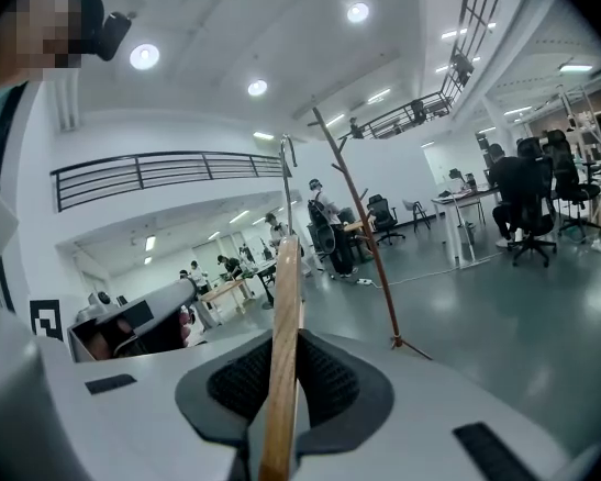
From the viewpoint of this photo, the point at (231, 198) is 4.01 m away.
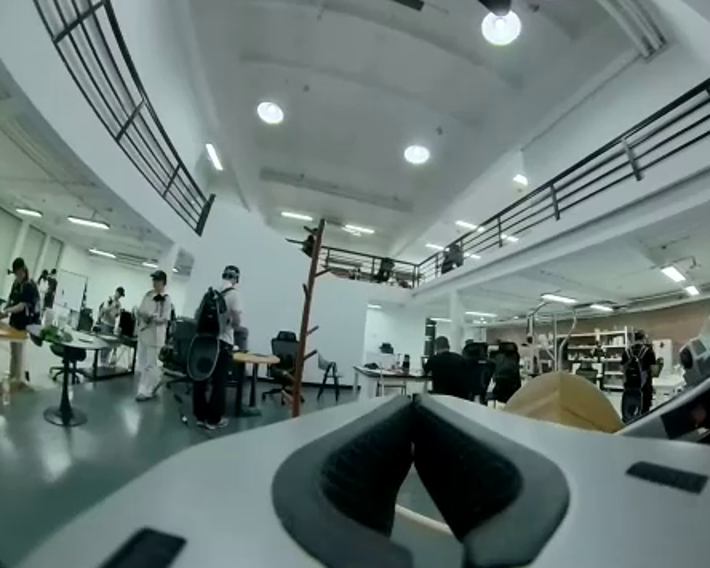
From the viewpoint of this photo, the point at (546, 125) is 3.05 m away.
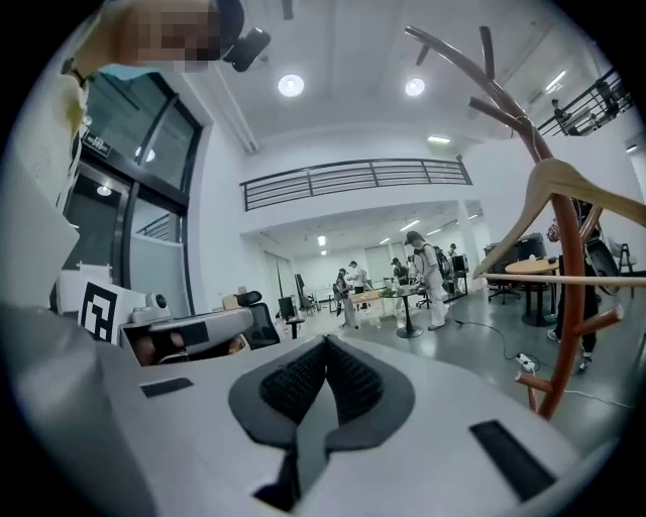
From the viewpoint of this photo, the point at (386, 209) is 3.60 m away.
